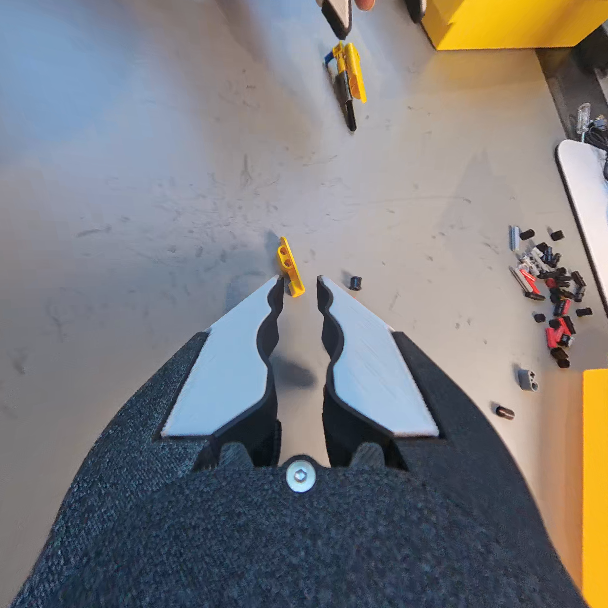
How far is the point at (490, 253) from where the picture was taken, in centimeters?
22.4 cm
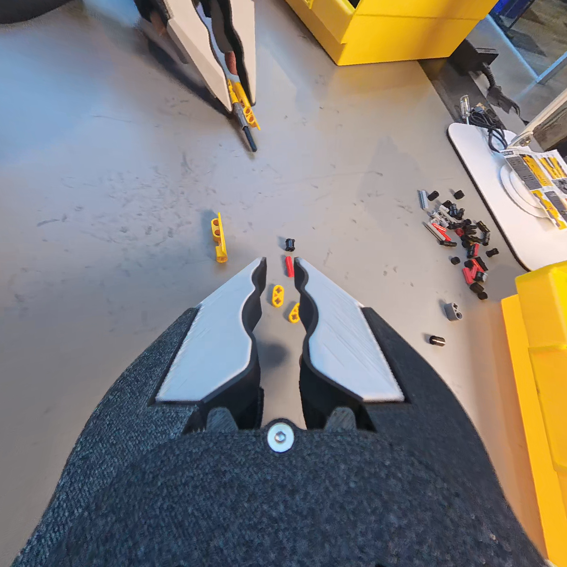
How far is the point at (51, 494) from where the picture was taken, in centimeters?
10.7 cm
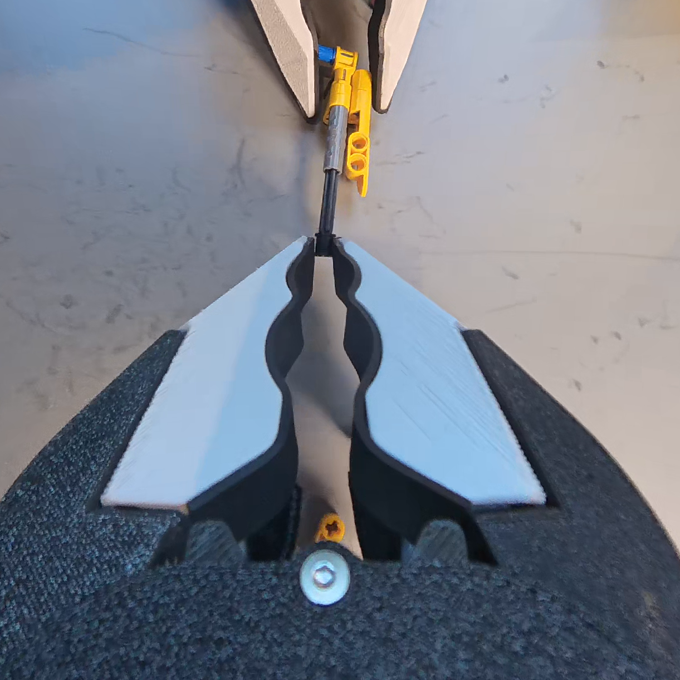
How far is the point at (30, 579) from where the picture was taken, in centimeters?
5.8 cm
